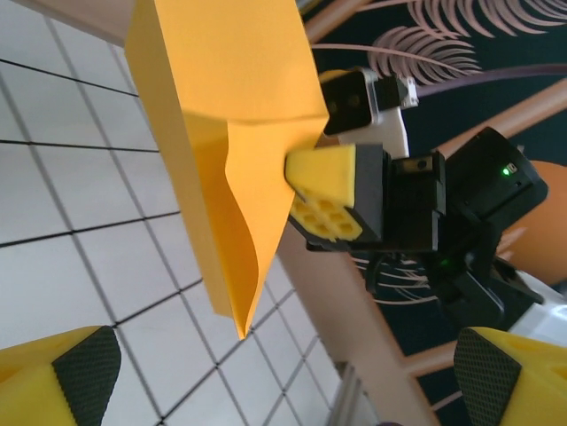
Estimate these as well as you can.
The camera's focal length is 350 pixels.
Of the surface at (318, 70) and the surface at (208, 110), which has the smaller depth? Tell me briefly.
The surface at (208, 110) is nearer the lens.
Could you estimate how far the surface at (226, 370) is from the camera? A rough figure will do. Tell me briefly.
Somewhere near 43 cm.
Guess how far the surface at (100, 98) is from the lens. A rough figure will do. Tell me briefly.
Estimated at 47 cm.
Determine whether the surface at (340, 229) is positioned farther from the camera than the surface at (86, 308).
no
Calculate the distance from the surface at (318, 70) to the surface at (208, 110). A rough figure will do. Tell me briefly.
They're about 64 cm apart.
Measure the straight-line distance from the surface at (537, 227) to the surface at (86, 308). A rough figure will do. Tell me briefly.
My estimate is 70 cm.
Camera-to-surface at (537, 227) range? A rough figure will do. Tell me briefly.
It's 61 cm away.
